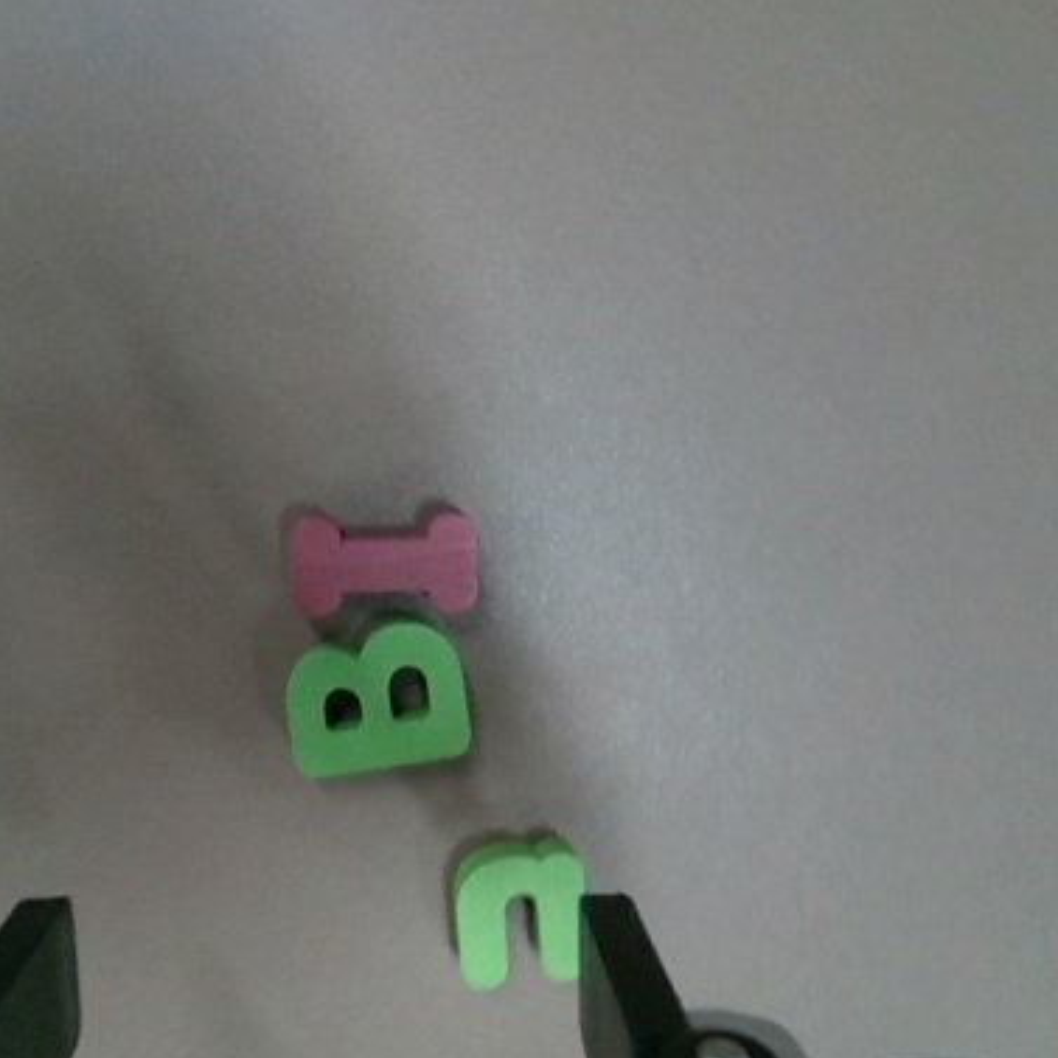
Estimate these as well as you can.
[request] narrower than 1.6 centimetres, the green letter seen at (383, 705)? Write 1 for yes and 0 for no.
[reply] 0
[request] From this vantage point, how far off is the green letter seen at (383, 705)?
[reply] Roughly 18.7 centimetres.
